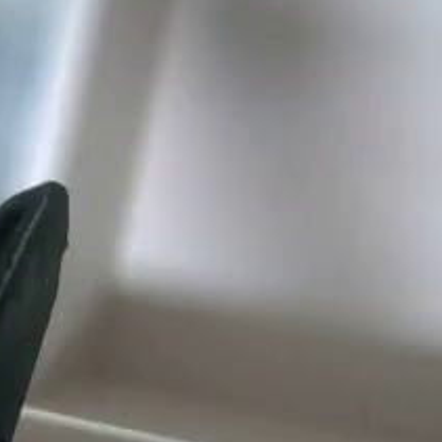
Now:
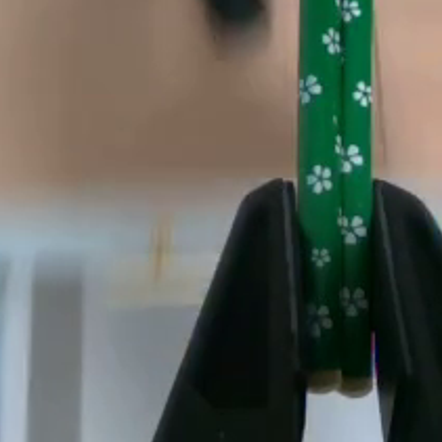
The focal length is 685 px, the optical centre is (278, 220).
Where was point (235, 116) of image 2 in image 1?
out of view
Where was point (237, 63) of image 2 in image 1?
out of view
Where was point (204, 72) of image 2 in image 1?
out of view
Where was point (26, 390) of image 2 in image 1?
out of view
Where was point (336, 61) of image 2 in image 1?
out of view
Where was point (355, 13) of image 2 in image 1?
out of view
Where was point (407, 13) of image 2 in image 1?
out of view
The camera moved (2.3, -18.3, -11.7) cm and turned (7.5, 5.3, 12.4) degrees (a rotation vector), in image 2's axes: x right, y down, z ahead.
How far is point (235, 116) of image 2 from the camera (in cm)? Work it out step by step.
Match in image 1: out of view, so can't triangulate
Depth: about 22.5 cm
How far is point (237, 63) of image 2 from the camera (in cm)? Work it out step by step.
Match in image 1: out of view, so can't triangulate
Depth: about 23.0 cm
